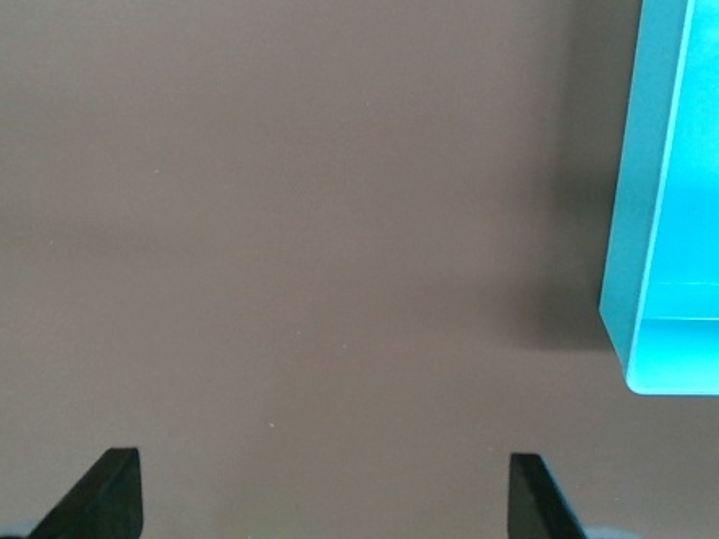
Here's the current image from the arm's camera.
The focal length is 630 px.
Let me know the depth of the surface at [408, 234]. In centimetres, please.
51.9
Between the surface at [716, 495] and the surface at [477, 15], which is nearer the lens?
surface at [477, 15]
How far does the surface at [327, 370] lie from the point of view of this shot (centimetres)?
57.3
How far is the surface at [602, 258] located from the surface at [716, 495] (centimetres)?
27.8
Depth order question: does the surface at [398, 518] come after the surface at [602, 258] going away from the camera? Write 1 for yes and 0 for no.
1
Based on this photo, what's the distance between the surface at [327, 370] and the surface at [477, 15] (centimetres)?
32.5
what is distance of the surface at [15, 234] to the camera
In centimetres, please.
54.0
